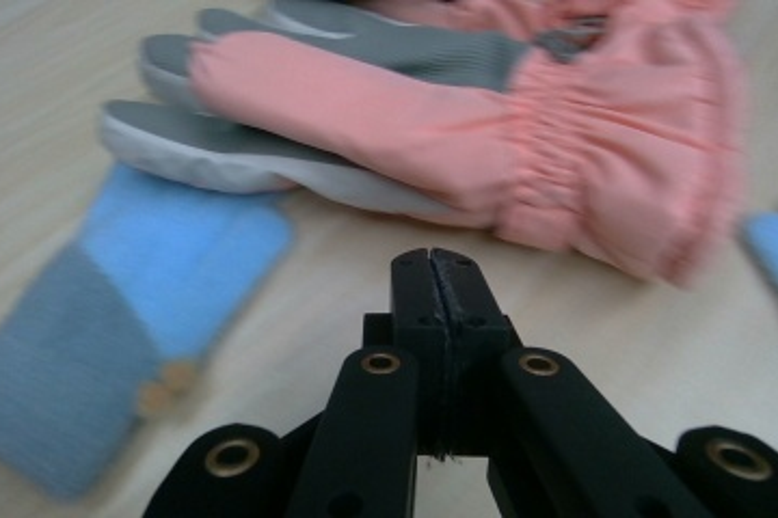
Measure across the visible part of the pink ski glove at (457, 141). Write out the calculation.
Real size ~ 12.5 cm
Edge pixels: (297, 141), (738, 141)
Apparent size = 738 - 297 = 441 px
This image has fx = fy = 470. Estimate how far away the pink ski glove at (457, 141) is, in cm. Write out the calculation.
Depth = focal length * real size / apparent size = 470 * 12.5 / 441 = 13.3 cm
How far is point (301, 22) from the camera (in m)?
0.199
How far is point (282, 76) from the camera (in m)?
0.144
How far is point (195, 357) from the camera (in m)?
0.155
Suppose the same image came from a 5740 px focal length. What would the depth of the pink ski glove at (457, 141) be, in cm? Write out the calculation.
Depth = focal length * real size / apparent size = 5740 * 12.5 / 441 = 162.7 cm
